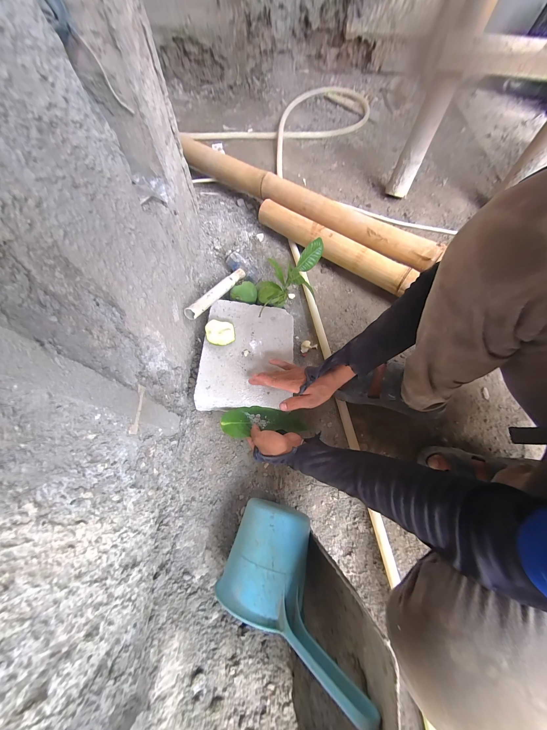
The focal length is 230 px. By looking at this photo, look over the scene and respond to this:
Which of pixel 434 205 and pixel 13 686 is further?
pixel 434 205

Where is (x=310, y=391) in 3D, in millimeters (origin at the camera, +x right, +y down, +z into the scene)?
(65, 46, 405)

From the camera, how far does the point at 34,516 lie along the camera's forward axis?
0.188 m

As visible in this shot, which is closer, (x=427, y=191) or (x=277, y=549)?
(x=277, y=549)

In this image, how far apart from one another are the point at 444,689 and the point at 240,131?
1.520 metres

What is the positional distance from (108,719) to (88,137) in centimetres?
64.3

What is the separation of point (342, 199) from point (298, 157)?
28.4cm

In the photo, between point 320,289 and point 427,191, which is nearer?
point 320,289

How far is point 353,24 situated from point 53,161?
1623 millimetres

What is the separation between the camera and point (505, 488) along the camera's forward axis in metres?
0.235

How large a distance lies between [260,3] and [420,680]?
1.911 metres

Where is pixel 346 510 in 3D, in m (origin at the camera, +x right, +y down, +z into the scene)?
(0.154, 0.306, 0.487)

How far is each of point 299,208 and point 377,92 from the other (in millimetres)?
1064

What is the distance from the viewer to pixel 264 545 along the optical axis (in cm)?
34.8

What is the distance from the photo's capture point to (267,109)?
105.5 cm

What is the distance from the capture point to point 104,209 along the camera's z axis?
0.261 meters

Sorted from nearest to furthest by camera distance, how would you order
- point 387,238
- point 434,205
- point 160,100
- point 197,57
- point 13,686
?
point 13,686, point 160,100, point 387,238, point 434,205, point 197,57

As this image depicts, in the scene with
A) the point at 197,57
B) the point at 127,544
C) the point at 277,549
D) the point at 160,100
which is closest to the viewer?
the point at 127,544

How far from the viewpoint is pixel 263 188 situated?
2.344 ft

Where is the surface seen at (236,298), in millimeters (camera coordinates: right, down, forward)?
(-94, -169, 587)

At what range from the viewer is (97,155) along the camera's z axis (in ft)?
0.826

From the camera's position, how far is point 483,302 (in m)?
0.180

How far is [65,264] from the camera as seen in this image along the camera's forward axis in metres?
0.213
